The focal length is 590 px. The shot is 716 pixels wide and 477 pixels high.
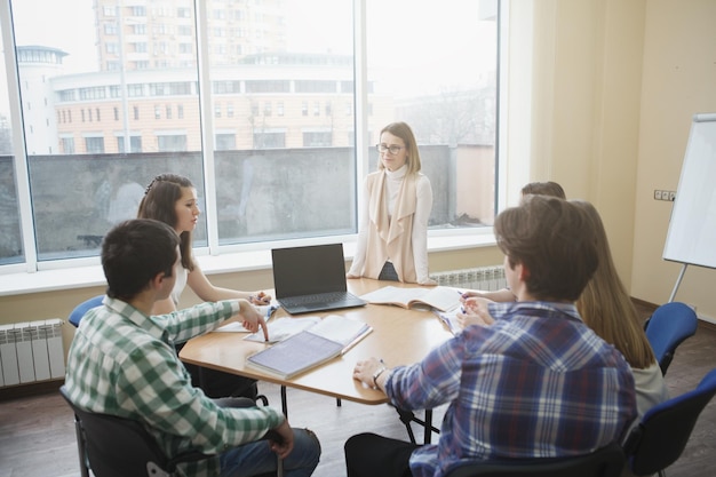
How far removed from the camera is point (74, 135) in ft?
12.9

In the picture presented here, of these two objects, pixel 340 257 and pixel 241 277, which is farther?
pixel 241 277

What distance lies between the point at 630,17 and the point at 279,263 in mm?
4045

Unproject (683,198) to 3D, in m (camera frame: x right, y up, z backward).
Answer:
(2.31, 0.28, -4.16)

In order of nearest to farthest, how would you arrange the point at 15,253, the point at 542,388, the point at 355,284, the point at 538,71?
1. the point at 542,388
2. the point at 355,284
3. the point at 15,253
4. the point at 538,71

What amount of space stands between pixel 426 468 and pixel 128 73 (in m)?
3.45

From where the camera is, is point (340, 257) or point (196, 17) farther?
point (196, 17)

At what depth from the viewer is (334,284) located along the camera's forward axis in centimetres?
272

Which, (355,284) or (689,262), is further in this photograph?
(689,262)

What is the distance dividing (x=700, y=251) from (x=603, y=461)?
3.30m

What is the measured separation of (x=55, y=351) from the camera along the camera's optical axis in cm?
357

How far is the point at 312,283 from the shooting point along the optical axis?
2688mm

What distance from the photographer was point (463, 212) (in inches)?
204

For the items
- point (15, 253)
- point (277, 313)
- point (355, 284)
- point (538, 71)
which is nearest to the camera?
point (277, 313)

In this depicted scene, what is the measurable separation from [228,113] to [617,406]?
3597mm

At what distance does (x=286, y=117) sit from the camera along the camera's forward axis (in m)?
4.47

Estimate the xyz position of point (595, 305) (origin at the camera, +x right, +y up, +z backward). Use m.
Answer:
(0.70, -0.20, -1.72)

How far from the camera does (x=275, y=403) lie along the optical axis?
11.3ft

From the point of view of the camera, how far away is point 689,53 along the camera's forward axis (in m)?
4.61

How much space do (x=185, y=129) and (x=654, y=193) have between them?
387cm

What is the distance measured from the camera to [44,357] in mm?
3545

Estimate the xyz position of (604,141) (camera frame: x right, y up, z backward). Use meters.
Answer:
(2.10, 0.83, -5.00)

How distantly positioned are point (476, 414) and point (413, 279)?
6.15 feet
